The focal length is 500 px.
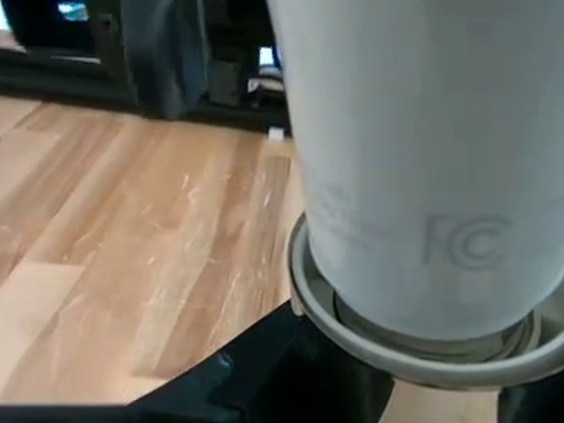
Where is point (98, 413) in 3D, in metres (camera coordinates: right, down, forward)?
(-0.014, 0.015, 0.039)

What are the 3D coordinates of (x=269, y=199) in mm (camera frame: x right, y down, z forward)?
(-9, -10, 427)

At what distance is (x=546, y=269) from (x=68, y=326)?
29.1cm

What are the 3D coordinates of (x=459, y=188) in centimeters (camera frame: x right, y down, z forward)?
(2.1, -0.3, 5.6)

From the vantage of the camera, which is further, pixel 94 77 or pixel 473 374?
pixel 94 77

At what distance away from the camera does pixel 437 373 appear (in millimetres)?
66

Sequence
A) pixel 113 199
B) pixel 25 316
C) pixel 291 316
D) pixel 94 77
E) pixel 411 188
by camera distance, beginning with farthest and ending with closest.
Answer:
pixel 94 77
pixel 113 199
pixel 25 316
pixel 291 316
pixel 411 188

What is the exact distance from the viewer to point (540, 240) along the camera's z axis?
61mm

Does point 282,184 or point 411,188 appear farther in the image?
point 282,184

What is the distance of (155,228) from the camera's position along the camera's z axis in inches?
15.07

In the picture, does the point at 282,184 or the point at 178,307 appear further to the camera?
the point at 282,184

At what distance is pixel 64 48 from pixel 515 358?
6.20 inches

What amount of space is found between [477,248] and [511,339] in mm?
20

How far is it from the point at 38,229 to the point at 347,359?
0.347 meters

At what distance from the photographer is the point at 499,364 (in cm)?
6.5

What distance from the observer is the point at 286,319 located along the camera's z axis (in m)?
0.087

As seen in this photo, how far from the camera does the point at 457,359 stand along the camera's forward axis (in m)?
0.069

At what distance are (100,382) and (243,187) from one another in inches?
8.31

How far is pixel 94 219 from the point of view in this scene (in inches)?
15.17

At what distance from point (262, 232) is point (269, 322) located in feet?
0.990

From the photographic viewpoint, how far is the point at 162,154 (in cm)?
47.0

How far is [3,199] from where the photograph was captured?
395 millimetres

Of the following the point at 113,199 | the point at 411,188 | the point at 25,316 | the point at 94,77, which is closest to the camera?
the point at 411,188
